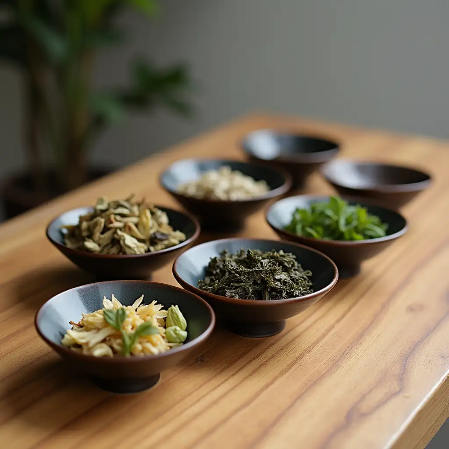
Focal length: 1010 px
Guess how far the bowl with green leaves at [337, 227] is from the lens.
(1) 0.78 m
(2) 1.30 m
1
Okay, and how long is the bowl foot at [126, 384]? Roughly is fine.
0.04 m
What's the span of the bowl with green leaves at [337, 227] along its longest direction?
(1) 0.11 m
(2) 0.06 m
1
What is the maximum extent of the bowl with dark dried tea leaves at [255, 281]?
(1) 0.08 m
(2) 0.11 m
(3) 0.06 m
2
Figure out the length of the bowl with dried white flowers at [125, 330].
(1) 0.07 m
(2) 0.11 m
2
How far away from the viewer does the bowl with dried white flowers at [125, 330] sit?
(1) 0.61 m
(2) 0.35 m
1
